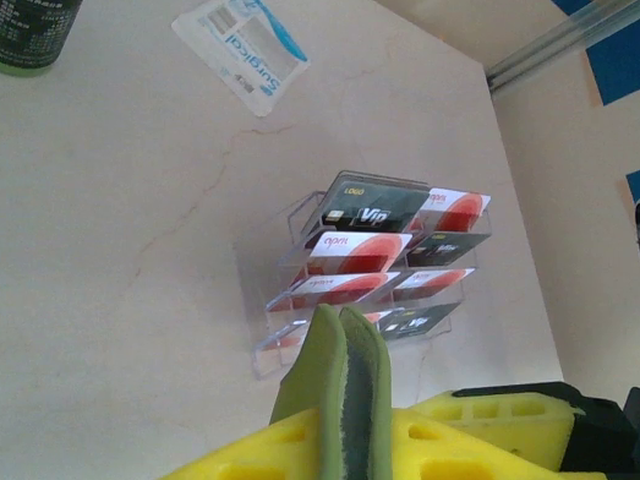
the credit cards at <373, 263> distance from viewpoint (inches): 14
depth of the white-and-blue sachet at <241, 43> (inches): 17
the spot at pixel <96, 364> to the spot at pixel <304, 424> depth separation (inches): 8
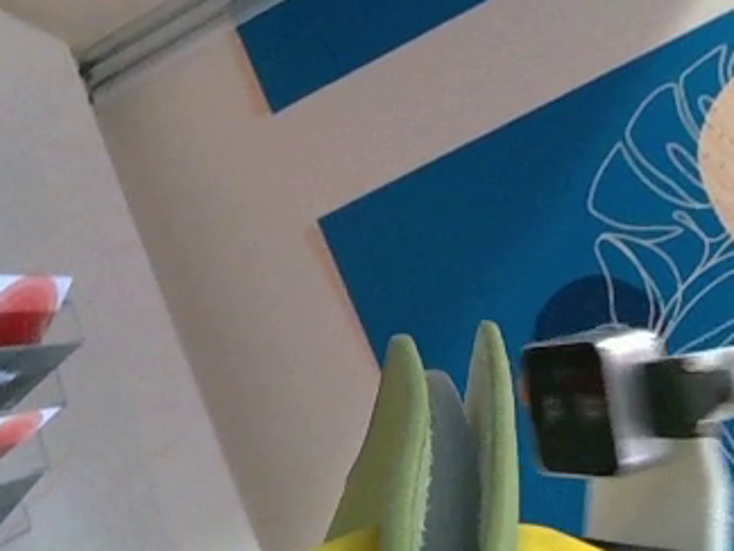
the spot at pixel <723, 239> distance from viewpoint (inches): 28
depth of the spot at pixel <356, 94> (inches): 32
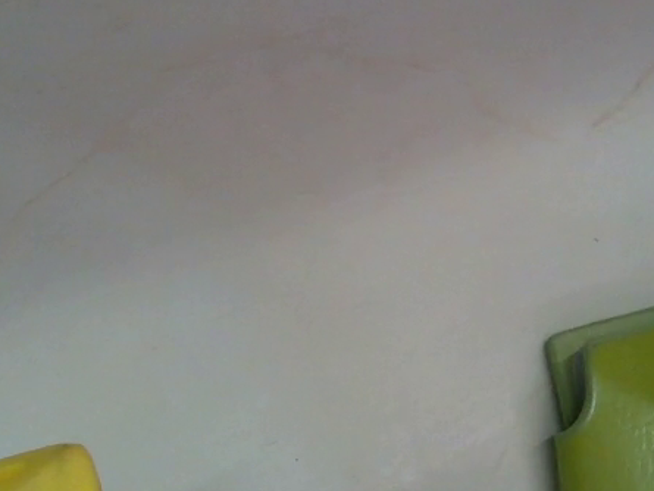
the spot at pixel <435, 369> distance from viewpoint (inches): 7
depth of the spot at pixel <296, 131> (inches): 6
